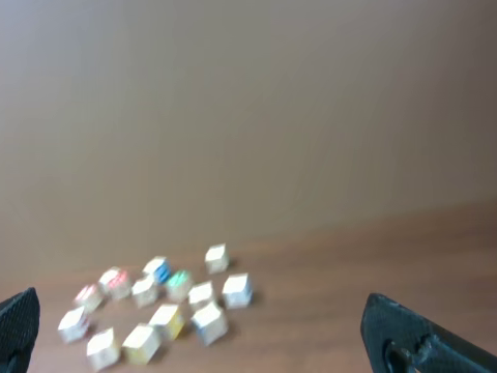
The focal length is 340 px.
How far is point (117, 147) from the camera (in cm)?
65.1
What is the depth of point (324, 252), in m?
0.53
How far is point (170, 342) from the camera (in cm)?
44.6
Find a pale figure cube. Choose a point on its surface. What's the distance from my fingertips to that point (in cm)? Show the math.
Where the fingertips would meet: at (199, 309), depth ~ 9.5 cm
Pale figure cube: at (104, 351), depth ~ 43.3 cm
Forward = object depth - fingertip depth = 43.3 - 9.5 = 33.8 cm
Right of the fingertips ~ -12.5 cm
Down from the fingertips ~ 18.0 cm
Straight-line distance = sqrt(forward**2 + right**2 + down**2) = sqrt(33.8**2 + (-12.5)**2 + 18.0**2) = 40.3 cm
